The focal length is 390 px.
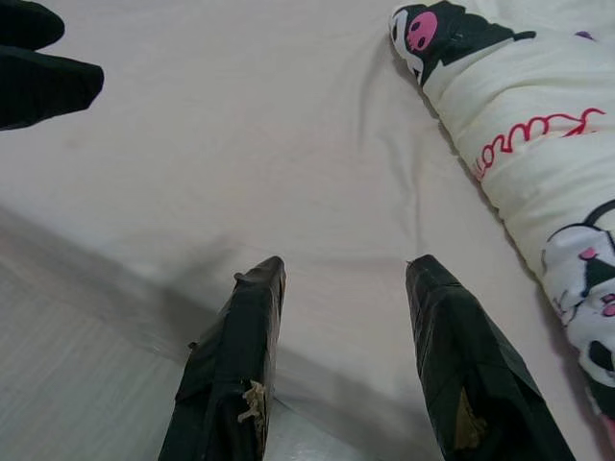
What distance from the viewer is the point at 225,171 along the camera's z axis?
44.3cm

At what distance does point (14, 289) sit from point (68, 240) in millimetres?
690

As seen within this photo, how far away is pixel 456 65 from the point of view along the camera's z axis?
1.260ft

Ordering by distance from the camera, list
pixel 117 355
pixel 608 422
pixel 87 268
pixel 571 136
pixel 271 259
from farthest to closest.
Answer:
1. pixel 117 355
2. pixel 87 268
3. pixel 571 136
4. pixel 608 422
5. pixel 271 259

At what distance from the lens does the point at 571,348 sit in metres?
0.291

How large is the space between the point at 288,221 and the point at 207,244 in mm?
86

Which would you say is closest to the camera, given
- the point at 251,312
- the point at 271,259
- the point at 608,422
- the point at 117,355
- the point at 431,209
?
the point at 251,312

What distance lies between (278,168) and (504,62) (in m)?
0.243

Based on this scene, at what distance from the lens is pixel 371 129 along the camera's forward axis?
45.2cm

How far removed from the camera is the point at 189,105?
51.8 cm

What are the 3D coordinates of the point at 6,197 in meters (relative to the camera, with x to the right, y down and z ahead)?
(-0.367, -0.036, 0.473)

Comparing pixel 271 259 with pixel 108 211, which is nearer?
pixel 271 259

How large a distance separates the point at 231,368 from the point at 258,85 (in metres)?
0.510

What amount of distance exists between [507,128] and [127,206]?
392mm

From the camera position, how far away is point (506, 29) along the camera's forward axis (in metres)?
0.361

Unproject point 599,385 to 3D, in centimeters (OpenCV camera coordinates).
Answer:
(18.1, 9.8, 23.9)

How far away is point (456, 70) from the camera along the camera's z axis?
1.261 feet

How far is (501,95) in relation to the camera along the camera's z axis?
1.123 feet

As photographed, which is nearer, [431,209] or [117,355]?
[431,209]

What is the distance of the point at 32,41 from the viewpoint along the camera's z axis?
0.595 feet

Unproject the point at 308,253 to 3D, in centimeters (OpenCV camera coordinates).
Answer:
(0.2, 2.5, 36.7)

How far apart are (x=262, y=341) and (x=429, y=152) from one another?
15.38 inches
